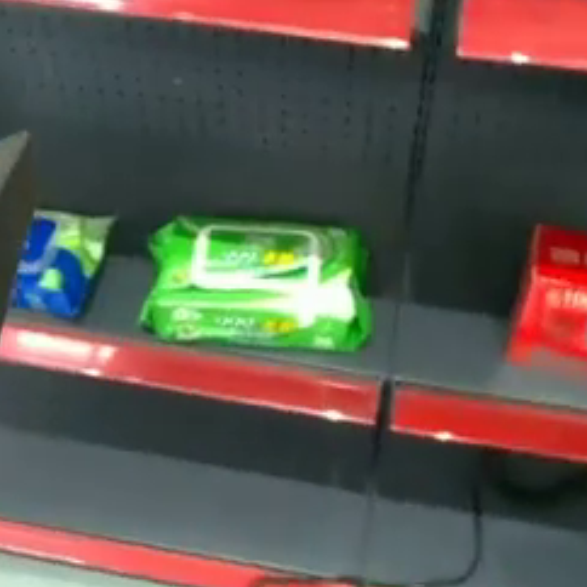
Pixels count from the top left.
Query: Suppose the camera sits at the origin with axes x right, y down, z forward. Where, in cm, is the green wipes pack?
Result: [-3.0, 7.5, 70.6]
